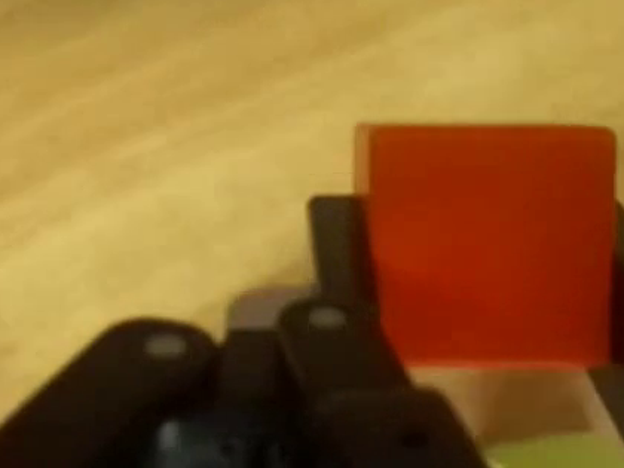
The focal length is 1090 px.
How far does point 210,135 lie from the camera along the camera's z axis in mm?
230

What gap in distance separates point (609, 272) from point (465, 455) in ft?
0.198

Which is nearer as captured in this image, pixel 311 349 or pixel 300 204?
pixel 311 349

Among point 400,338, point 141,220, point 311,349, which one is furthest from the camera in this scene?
point 141,220

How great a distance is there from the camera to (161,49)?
22.4 centimetres

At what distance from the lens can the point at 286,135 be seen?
233 millimetres

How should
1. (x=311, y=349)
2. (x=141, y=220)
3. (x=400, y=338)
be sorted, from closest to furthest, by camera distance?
(x=311, y=349)
(x=400, y=338)
(x=141, y=220)

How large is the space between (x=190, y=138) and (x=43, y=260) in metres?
0.041

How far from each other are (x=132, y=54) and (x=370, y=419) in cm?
13.9

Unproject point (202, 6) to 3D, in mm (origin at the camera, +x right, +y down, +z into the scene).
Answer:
(-23, -47, 223)

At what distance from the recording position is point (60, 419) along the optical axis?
107mm

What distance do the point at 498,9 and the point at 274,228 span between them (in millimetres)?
68

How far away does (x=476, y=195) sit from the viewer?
0.494 ft

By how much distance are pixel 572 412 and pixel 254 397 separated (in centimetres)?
15.7

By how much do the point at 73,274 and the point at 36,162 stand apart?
0.025m

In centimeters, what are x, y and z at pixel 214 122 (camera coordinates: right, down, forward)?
(-2.1, -2.4, 22.9)

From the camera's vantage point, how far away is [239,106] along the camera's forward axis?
23.0 centimetres

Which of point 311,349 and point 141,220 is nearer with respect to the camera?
point 311,349

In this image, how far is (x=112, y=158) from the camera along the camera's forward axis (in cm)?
22.8

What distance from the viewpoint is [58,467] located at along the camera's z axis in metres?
0.100

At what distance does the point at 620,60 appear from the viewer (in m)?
0.242

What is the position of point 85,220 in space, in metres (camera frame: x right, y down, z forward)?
(-0.048, -0.003, 0.230)
